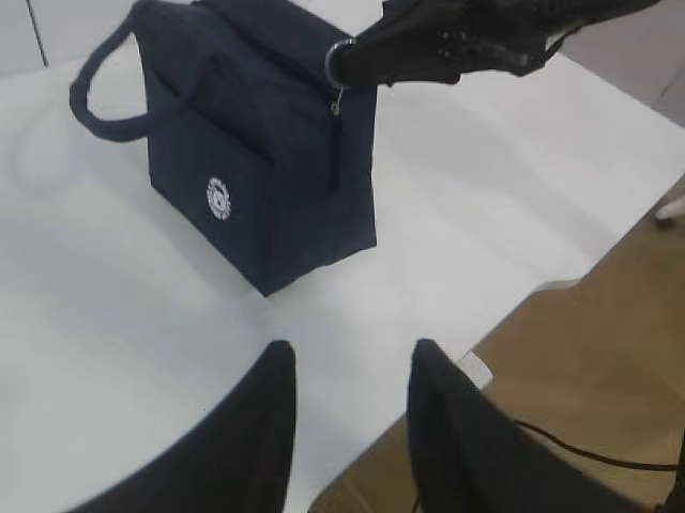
The camera's distance to the bag seen at (257, 159) comes out to 37.2 cm.
From the viewpoint of this photo, the spot at pixel (581, 438) is 127.5 cm away.
The camera is separated from the spot at pixel (318, 395) by 44.1 cm.
The spot at pixel (376, 364) is at a depth of 46.8 cm.
A straight line from the bag seen at (257, 159) to the spot at pixel (376, 364) would be 21.4 cm long.
Between the spot at pixel (610, 280) and the spot at pixel (386, 353), the distance is 138.7 cm.
The straight-line distance between the spot at pixel (318, 395) and the spot at pixel (581, 438) is 108.2 cm.
